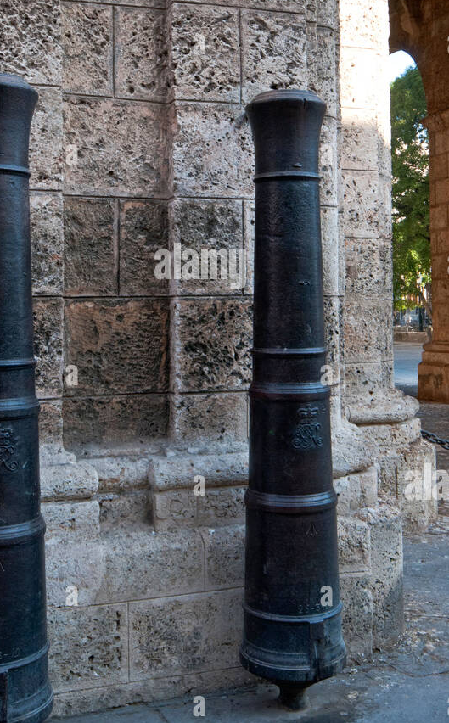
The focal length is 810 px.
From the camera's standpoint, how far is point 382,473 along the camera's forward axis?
189 inches

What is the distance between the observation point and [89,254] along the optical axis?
9.98 ft

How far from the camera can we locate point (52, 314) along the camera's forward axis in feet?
9.40

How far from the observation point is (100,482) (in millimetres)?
2979

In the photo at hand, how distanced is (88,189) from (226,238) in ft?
1.82

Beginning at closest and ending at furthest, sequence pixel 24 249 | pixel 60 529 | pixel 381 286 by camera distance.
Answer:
pixel 24 249, pixel 60 529, pixel 381 286

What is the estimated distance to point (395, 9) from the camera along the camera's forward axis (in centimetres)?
1196

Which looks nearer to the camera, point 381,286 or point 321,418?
point 321,418

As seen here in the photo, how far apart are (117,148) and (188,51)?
0.45 meters

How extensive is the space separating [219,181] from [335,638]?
1.66 m

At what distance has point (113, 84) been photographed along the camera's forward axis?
9.88 ft

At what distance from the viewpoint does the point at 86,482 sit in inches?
113

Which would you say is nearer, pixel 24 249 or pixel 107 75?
pixel 24 249

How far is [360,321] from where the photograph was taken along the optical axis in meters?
4.69

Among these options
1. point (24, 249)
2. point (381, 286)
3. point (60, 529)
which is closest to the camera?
point (24, 249)

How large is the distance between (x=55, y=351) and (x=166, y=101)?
3.47ft

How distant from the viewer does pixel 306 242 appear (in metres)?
2.63

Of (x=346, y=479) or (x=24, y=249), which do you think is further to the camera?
(x=346, y=479)

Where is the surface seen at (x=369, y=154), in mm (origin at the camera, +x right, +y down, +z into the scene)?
(853, -1222, 4703)

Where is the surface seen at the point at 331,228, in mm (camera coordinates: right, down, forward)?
(439, -548, 3305)

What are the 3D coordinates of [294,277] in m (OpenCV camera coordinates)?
(0.23, -0.28, 2.62)

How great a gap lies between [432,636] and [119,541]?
1.39m

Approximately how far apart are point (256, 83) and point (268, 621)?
195cm
